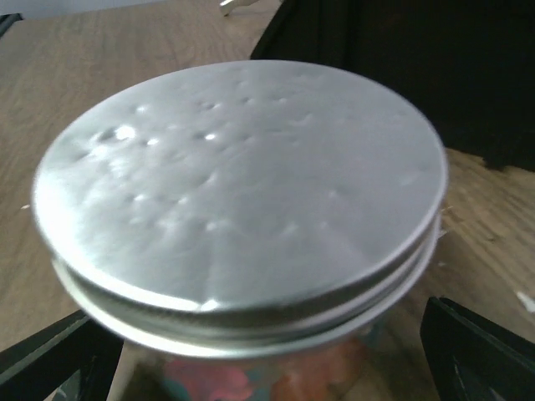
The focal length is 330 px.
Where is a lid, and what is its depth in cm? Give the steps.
Position in the image: (240, 185)
Edges: (33, 205), (446, 168)
Apparent size = sqrt((446 - 33)^2 + (205 - 168)^2) = 415 px
Physical size: about 7.4 cm
Depth = focal length * physical size / apparent size = 330 * 7.4 / 415 = 5.9 cm
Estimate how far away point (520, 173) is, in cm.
15.6
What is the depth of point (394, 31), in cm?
14.8
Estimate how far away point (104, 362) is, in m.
0.08
